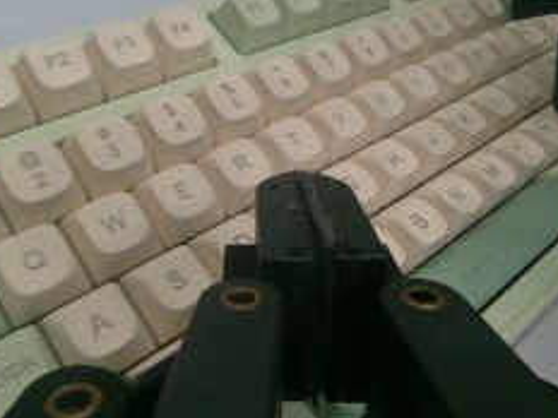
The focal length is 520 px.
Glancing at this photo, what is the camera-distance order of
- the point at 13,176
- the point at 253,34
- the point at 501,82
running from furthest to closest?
the point at 501,82 → the point at 253,34 → the point at 13,176

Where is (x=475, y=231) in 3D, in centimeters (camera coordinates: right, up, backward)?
(5.5, -0.6, -15.2)

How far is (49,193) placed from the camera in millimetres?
112

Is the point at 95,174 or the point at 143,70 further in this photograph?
the point at 143,70

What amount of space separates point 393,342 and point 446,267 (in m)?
0.07

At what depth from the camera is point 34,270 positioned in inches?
4.09

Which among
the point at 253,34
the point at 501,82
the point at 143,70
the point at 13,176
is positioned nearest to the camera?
the point at 13,176

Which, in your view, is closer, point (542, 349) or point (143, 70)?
point (143, 70)

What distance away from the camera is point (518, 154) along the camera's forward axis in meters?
0.17

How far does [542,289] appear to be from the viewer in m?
0.15

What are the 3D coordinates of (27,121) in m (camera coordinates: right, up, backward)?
(-0.062, 0.022, -0.125)

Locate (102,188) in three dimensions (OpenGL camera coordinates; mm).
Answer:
(-42, 5, -121)

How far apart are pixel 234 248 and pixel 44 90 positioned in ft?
0.23

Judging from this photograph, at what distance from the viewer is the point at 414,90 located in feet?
0.57

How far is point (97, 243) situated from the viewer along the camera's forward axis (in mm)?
111

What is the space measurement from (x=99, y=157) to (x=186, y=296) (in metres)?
0.04

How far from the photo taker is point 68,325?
0.328ft

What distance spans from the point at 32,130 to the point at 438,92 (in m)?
0.13

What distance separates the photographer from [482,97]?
0.605 ft

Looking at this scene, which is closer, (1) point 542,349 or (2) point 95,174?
(2) point 95,174

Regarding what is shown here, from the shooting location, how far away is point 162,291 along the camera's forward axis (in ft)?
0.36

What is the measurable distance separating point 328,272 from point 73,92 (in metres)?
0.09

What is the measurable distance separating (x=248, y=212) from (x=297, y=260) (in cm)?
5.6
